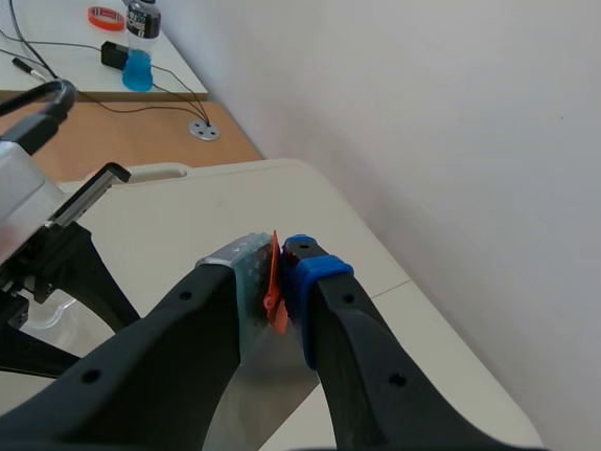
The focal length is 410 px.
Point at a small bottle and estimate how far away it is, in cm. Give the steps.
Location: (143, 17)
Opposite edges: (128, 40), (155, 42)
Apparent span = √((155 − 128)² + (42 − 40)²) = 27 px
Physical span ≈ 6.1 cm
Distance from the camera = focal length × physical span / apparent span = 410 × 6.1 / 27 = 92.6 cm
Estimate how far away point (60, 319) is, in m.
0.28
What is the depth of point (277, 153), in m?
0.96
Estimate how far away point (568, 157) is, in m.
0.52
